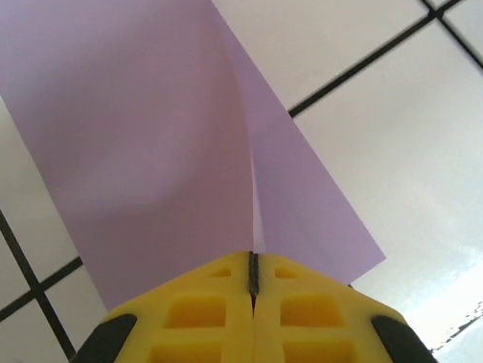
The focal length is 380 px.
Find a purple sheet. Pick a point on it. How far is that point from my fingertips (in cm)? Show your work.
Where the fingertips would meet: pixel (254, 273), depth ≈ 9.4 cm
Purple sheet: pixel (174, 163), depth ≈ 15.5 cm
Forward = object depth − fingertip depth = 15.5 − 9.4 = 6.1 cm
Right of the fingertips ≈ -3.1 cm
Down from the fingertips ≈ -2.2 cm
Total distance = √(forward² + right² + down²) = √(6.1² + (-3.1)² + (-2.2)²) = 7.2 cm
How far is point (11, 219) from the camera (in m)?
0.15
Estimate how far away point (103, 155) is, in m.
0.16
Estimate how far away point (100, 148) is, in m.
0.16
